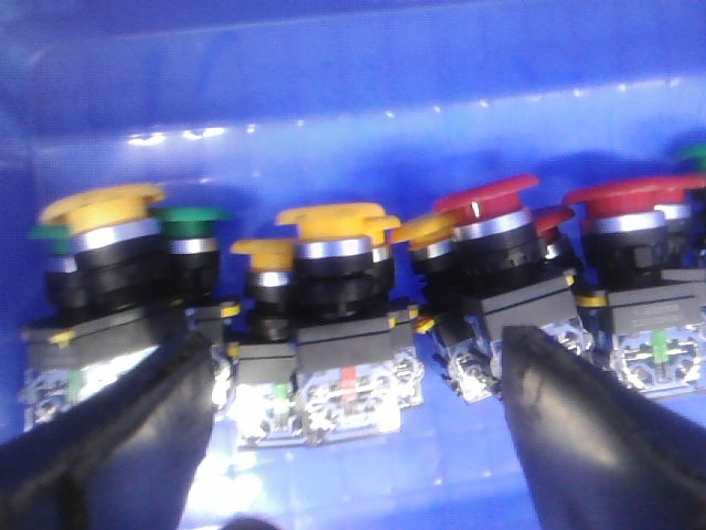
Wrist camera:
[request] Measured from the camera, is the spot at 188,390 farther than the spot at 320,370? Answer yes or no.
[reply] No
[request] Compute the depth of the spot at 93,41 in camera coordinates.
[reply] 22.8 cm
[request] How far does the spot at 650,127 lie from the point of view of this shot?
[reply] 24.6 cm
